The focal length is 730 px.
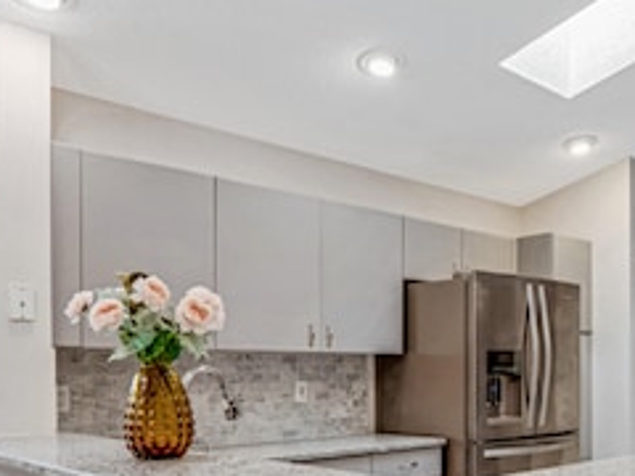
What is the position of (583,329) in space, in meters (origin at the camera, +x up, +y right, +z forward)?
(-0.57, 1.70, 4.41)

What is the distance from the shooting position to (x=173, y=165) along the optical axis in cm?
370

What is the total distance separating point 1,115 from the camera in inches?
116

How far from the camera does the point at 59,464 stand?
1.92m

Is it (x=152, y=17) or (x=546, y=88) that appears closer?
(x=152, y=17)

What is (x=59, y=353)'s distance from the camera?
3.30 metres

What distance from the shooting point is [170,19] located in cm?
298

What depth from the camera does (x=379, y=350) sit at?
3.86m

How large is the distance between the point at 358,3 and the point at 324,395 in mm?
2033

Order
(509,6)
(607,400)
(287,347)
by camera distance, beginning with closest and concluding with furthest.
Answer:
(509,6) → (287,347) → (607,400)

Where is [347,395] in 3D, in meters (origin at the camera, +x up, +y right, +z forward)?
(-0.90, 0.18, 4.09)

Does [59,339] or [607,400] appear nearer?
[59,339]

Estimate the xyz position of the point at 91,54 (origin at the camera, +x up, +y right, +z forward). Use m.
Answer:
(0.66, -0.81, 3.21)

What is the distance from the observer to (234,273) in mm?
3430

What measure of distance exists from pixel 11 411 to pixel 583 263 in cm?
329

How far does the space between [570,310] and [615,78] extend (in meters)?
1.33

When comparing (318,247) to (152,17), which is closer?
(152,17)

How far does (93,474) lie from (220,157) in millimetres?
2305

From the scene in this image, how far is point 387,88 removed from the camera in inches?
138

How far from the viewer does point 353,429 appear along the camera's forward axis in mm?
4066

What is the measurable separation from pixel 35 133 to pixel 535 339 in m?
2.49

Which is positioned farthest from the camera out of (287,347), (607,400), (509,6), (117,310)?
(607,400)

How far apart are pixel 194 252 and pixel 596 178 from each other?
2.70m
